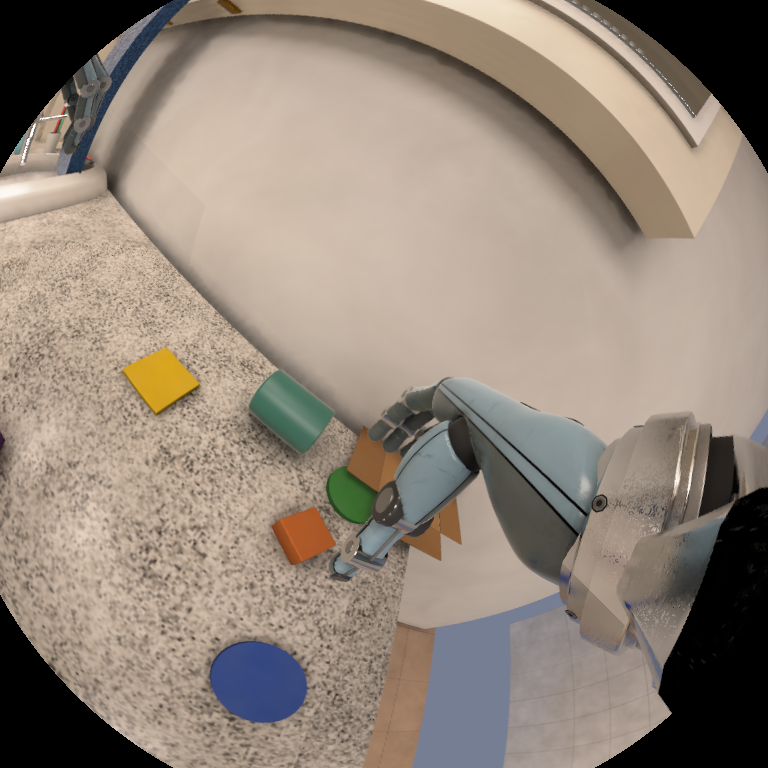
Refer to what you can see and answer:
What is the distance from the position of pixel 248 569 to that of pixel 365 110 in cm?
61.9

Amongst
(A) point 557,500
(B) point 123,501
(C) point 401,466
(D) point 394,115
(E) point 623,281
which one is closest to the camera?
(A) point 557,500

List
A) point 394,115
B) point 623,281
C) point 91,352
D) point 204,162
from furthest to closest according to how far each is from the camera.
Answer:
point 204,162 > point 623,281 > point 394,115 > point 91,352

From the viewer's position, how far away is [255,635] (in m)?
0.14

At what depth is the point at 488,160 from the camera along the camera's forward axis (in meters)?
0.26

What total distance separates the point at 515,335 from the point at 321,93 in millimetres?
530

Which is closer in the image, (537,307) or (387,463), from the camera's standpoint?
(537,307)

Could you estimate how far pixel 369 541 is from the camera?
0.372ft

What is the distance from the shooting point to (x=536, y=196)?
0.27 m

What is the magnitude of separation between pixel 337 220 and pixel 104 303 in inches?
15.31

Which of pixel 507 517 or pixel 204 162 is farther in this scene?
pixel 204 162

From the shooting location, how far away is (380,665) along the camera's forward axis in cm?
17.7

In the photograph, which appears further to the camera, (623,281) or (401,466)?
(623,281)

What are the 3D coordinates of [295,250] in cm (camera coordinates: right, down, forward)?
(-14.2, -21.5, 37.1)

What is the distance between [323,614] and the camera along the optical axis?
0.656 feet

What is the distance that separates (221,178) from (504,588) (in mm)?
1426

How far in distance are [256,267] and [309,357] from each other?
0.19 m

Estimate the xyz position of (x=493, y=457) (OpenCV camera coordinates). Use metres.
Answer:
(0.033, 0.022, 0.074)

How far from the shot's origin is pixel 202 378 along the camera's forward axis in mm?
303

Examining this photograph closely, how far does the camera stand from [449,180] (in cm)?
29.0

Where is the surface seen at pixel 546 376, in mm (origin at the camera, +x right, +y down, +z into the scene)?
(270, -12, 382)

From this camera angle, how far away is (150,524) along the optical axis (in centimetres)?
14.9

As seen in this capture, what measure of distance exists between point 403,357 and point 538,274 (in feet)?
0.82
